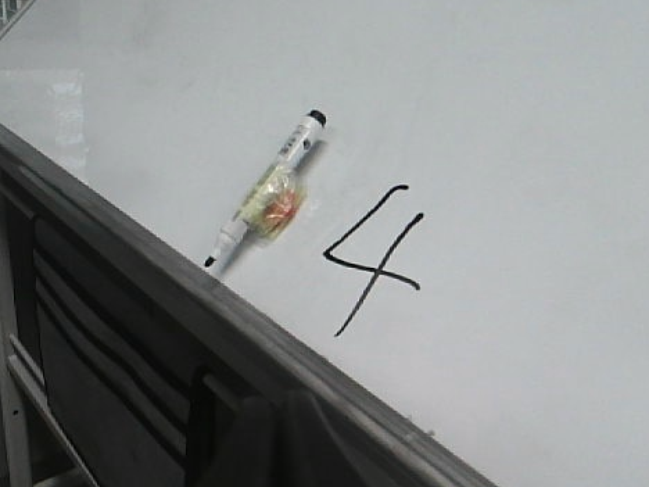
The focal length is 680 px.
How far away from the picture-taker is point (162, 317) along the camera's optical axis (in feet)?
1.988

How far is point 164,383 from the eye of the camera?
634 millimetres

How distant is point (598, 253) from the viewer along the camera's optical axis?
34.4 cm

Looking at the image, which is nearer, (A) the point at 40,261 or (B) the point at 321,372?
(B) the point at 321,372

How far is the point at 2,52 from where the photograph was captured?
33.92 inches

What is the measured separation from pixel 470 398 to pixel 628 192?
5.15 inches

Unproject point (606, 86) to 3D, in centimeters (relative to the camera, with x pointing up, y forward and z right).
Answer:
(8.7, 39.3, 15.6)

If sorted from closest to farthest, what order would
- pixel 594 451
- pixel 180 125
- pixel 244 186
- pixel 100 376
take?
pixel 594 451, pixel 244 186, pixel 180 125, pixel 100 376

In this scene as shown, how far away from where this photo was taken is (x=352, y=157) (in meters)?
0.459

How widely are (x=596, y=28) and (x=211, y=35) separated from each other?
0.346 metres

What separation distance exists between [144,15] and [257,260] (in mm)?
393

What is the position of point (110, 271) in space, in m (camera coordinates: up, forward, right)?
(-0.028, 0.681, -0.219)

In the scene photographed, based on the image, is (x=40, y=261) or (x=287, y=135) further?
(x=40, y=261)

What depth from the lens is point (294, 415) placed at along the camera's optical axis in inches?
4.06

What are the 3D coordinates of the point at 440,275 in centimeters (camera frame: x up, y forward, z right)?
(-1.8, 37.9, 6.4)

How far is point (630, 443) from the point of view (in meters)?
0.292

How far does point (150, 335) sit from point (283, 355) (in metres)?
0.284

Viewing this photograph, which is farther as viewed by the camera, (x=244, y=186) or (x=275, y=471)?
(x=244, y=186)

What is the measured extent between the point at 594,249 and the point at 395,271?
0.104 metres

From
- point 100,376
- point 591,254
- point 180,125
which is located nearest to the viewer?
point 591,254

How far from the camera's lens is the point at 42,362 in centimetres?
95.1

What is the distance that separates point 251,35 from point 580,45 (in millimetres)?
287

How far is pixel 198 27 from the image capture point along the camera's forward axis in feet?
2.135
